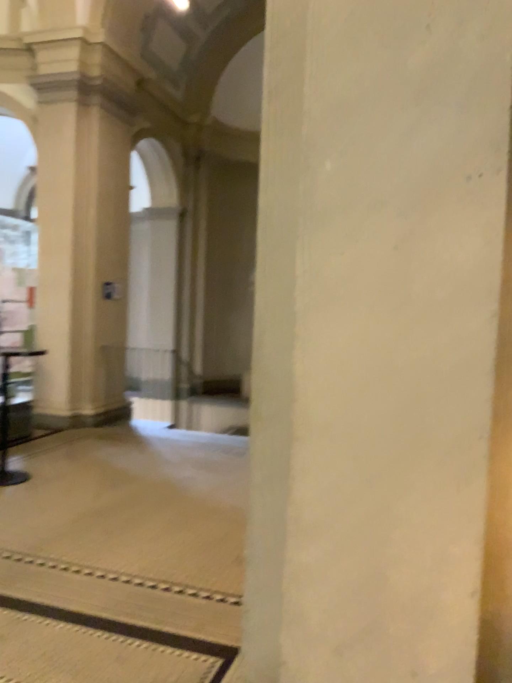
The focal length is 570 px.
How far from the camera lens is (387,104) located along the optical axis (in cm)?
155

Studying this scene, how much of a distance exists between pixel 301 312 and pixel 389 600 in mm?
834

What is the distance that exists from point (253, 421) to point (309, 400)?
322 mm

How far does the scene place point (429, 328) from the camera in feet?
5.03

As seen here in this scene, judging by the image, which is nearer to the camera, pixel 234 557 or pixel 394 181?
pixel 394 181

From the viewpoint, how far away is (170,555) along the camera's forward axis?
3.52m

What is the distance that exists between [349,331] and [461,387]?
1.08ft

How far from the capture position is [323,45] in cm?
160

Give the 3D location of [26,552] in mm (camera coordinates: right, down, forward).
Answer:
(-1396, 1289, 3484)

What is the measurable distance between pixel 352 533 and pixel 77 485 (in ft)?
12.1

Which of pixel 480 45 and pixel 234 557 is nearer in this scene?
pixel 480 45

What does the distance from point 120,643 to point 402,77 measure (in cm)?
254

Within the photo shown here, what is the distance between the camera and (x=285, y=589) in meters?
1.68

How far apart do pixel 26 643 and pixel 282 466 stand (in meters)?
1.63

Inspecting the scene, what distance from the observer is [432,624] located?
1.55 metres

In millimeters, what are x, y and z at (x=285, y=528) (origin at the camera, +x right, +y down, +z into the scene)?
(84, 559, 1704)

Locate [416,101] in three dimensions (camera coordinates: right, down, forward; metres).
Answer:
(0.42, -0.63, 1.52)

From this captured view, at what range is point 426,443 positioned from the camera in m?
1.55

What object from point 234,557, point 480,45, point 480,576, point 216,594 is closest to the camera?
point 480,45

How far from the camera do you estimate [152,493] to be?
4.66 metres

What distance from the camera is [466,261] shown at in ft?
4.91

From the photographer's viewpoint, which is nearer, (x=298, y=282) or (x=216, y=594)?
(x=298, y=282)

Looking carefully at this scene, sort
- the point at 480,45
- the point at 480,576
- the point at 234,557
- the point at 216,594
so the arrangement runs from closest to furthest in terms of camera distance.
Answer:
1. the point at 480,45
2. the point at 480,576
3. the point at 216,594
4. the point at 234,557
